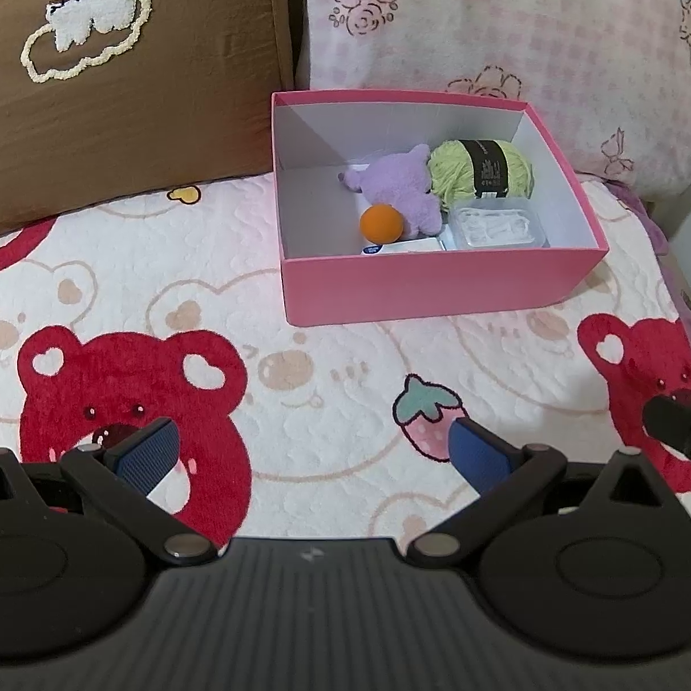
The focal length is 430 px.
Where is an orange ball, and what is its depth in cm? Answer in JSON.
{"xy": [381, 223], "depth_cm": 38.9}
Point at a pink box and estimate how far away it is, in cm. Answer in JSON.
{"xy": [437, 285], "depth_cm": 33.2}
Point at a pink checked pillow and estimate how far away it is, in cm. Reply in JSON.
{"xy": [522, 45], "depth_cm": 33.6}
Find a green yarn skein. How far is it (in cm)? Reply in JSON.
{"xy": [480, 168], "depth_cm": 38.7}
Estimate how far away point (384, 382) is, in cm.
36.7
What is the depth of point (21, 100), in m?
0.322
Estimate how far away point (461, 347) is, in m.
0.377
